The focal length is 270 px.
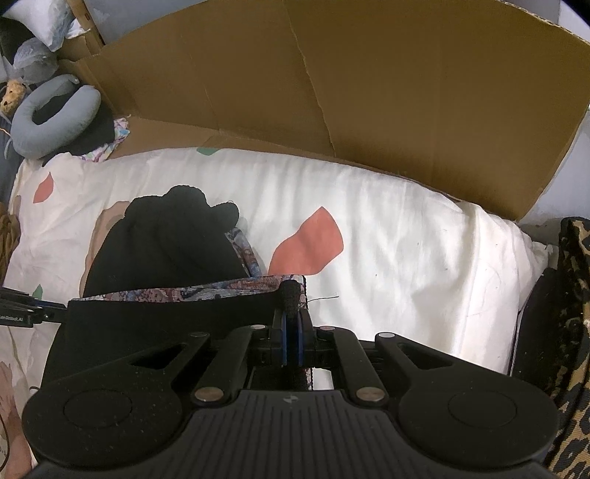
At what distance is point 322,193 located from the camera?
0.278 meters

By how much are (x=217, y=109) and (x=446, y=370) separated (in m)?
0.433

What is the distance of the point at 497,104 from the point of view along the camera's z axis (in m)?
0.139

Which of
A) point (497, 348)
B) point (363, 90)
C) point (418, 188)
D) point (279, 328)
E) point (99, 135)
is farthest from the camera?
point (99, 135)

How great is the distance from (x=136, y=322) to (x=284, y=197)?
0.192 m

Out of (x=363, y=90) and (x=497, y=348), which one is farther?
(x=363, y=90)

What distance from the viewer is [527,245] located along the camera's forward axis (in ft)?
0.656

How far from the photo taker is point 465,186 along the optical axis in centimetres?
22.8

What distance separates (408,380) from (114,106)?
2.516ft

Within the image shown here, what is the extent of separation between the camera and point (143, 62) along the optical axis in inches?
13.44

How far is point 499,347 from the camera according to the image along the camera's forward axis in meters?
0.164

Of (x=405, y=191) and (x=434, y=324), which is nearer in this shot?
(x=434, y=324)

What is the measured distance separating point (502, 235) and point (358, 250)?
139 millimetres

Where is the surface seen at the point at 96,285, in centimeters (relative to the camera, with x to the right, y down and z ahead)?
(-20.7, 3.7, 22.9)

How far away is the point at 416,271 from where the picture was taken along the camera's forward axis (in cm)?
21.4

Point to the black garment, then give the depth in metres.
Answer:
(166, 320), 0.192 metres

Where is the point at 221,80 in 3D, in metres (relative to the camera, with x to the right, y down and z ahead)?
(-0.101, -0.227, 0.310)

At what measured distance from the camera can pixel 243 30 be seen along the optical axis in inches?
8.56
